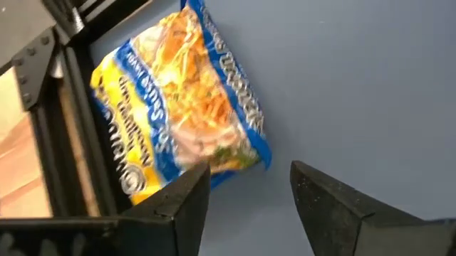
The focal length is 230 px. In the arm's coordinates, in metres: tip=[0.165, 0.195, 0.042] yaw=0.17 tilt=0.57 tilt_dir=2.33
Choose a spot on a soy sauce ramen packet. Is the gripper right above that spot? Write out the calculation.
Soy sauce ramen packet: pixel (178, 103)
Where the gripper would land: (265, 167)
Offset right in the picture: about -0.048 m
Offset up in the picture: about 0.039 m
Picture right, in the arm's axes = (cos(yaw), sin(yaw)) = (cos(0.17), sin(0.17)) = (0.986, 0.169)
Picture up, in the arm's axes = (-sin(yaw), cos(yaw)) = (-0.169, 0.986)
Move = offset right * picture right + offset up * picture up = -0.048 * (0.986, 0.169) + 0.039 * (-0.169, 0.986) = (-0.054, 0.030) m
New position = tip + move = (0.165, 0.195) + (-0.054, 0.030) = (0.111, 0.225) m
Length of the move = sqrt((-0.054)^2 + 0.030^2) = 0.062 m
Lined up (within 0.02 m)? 0.062 >= 0.02, so no
